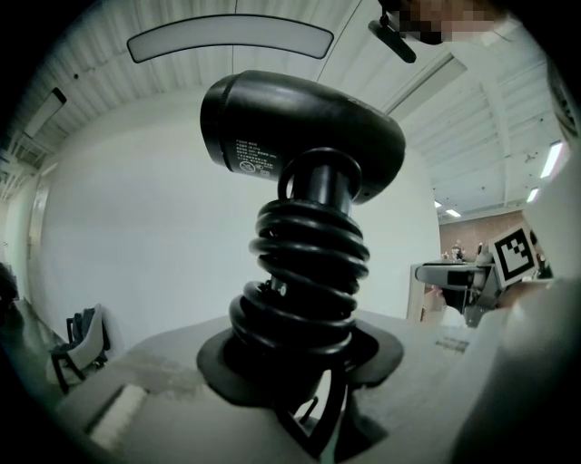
1. The spot at (229, 288) further away than the spot at (405, 181)? Return a boolean.
false
2. The spot at (382, 224) further away than the spot at (411, 171)? Return a boolean.
false
3. The spot at (418, 233) further away than the spot at (384, 293)? Return a boolean.
true
4. The spot at (229, 288) to the spot at (384, 293), how far? [cm]
106.1
5. For this image, determine the depth of the spot at (397, 260). [cm]
94.7
